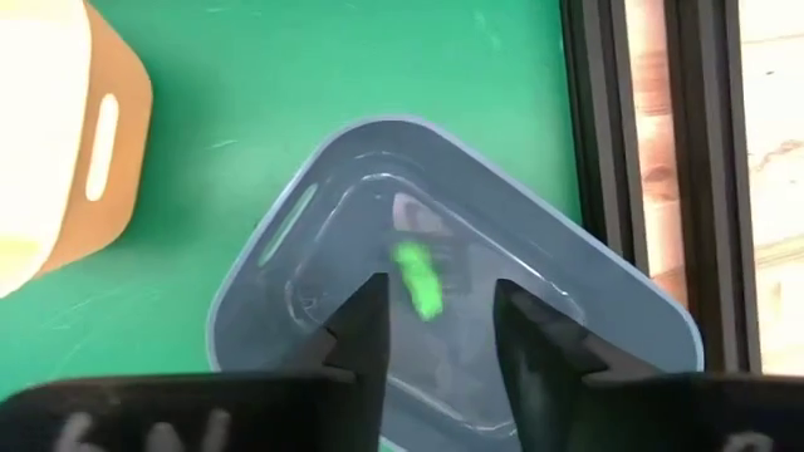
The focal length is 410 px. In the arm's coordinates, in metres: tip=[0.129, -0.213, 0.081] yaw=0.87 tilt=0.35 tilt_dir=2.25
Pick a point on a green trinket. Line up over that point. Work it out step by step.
Green trinket: pixel (418, 276)
Going straight down, the gripper lands at: (417, 266)
Gap right in the image ≈ 0.000 m
Gap up in the image ≈ -0.004 m
Image right, in the arm's axes = (cos(yaw), sin(yaw)) = (cos(0.87), sin(0.87)) = (0.645, 0.764)
Image up, in the arm's axes = (-sin(yaw), cos(yaw)) = (-0.764, 0.645)
Move = gap right · image right + gap up · image up = 0.000 · (0.645, 0.764) + (-0.004) · (-0.764, 0.645) = (0.003, -0.003) m
Goal = tip + move = (0.129, -0.213) + (0.003, -0.003) = (0.132, -0.216) m
Distance to move = √(0.003² + (-0.003)²) = 0.004 m
Lined up before the move (within 0.02 m)? 0.004 < 0.02, so yes
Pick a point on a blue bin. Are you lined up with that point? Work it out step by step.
Blue bin: pixel (314, 251)
Going straight down, the gripper lands at: (417, 266)
Gap right in the image ≈ -0.043 m
Gap up in the image ≈ 0.009 m
Image right, in the arm's axes = (cos(yaw), sin(yaw)) = (cos(0.87), sin(0.87)) = (0.645, 0.764)
Image up, in the arm's axes = (-sin(yaw), cos(yaw)) = (-0.764, 0.645)
Move = gap right · image right + gap up · image up = -0.043 · (0.645, 0.764) + 0.009 · (-0.764, 0.645) = (-0.035, -0.027) m
Goal = tip + move = (0.129, -0.213) + (-0.035, -0.027) = (0.094, -0.240) m
Distance to move = √((-0.035)² + (-0.027)²) = 0.044 m
Lined up (within 0.02 m)? 0.044 ≥ 0.02, so no
